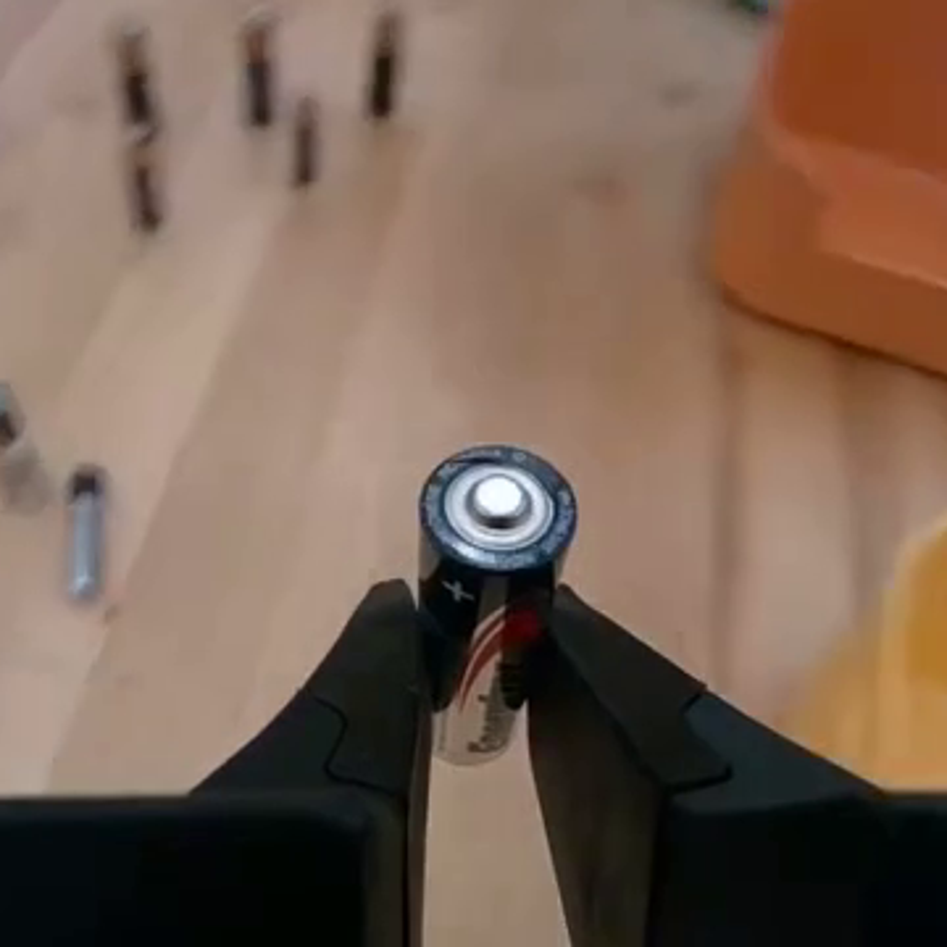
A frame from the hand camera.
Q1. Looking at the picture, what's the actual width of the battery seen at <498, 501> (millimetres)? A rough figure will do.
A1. Around 13 millimeters across.

